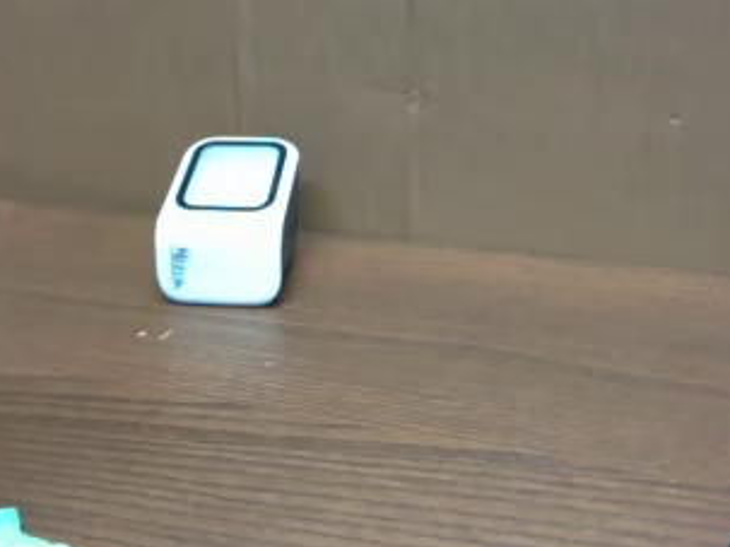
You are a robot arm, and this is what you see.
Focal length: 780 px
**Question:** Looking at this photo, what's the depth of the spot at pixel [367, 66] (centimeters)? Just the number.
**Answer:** 61

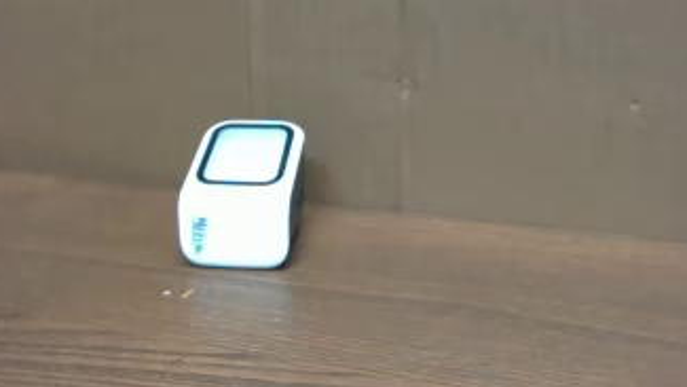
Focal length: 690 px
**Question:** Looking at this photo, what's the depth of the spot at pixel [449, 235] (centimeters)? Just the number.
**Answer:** 60

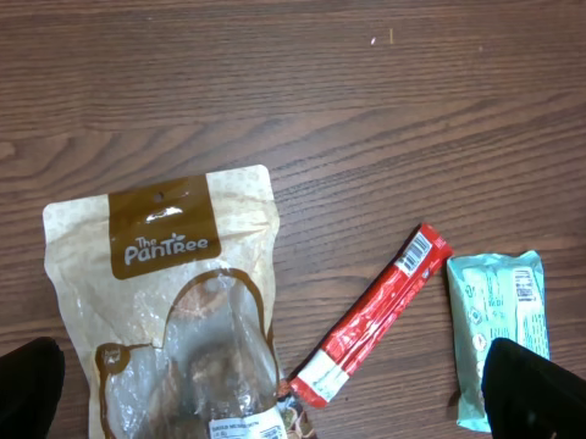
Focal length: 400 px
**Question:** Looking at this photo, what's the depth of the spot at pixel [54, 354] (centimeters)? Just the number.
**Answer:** 9

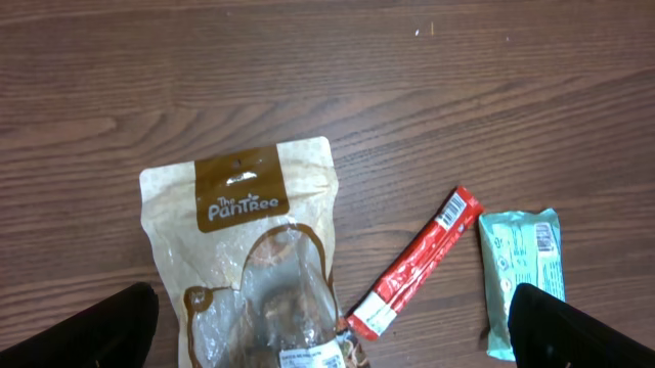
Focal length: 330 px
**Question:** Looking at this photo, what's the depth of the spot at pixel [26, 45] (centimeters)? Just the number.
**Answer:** 27

